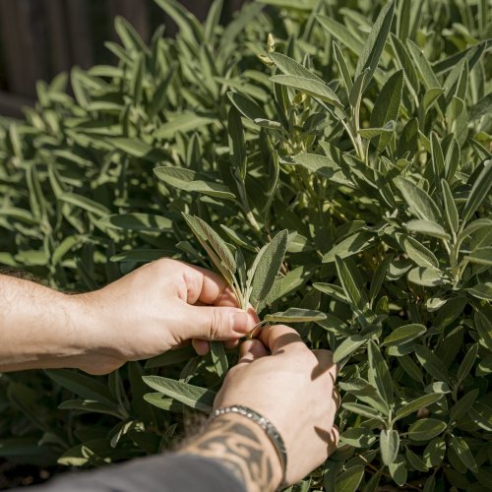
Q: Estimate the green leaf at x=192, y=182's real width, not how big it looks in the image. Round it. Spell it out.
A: Two centimetres.
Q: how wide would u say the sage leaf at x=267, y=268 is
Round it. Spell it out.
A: Two centimetres.
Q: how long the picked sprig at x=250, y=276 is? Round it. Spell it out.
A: Fourteen centimetres.
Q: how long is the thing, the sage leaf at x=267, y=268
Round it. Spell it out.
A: Seven centimetres.
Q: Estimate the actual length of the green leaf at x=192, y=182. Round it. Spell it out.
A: Eight centimetres.
